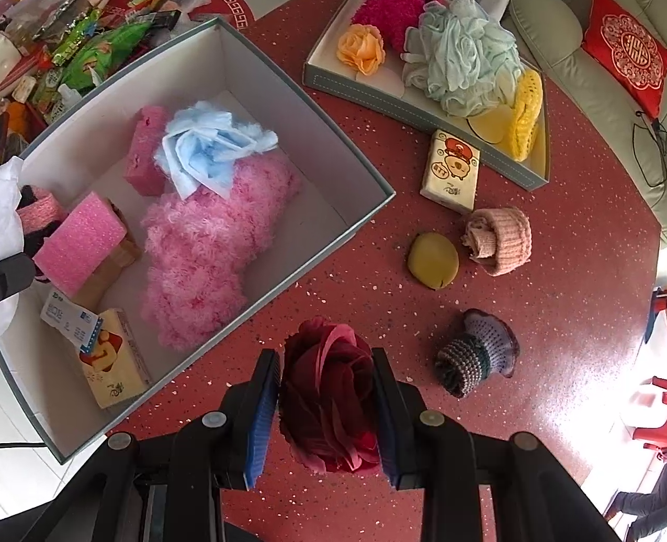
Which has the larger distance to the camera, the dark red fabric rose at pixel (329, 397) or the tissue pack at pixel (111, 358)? The tissue pack
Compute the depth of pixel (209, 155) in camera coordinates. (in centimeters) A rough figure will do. 17 centimeters
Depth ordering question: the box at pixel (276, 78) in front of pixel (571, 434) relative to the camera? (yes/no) Yes
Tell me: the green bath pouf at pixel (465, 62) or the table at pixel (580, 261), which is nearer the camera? The green bath pouf
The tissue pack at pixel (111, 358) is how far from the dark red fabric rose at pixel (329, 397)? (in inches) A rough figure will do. 8 inches
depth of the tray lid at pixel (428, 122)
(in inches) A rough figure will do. 12 inches
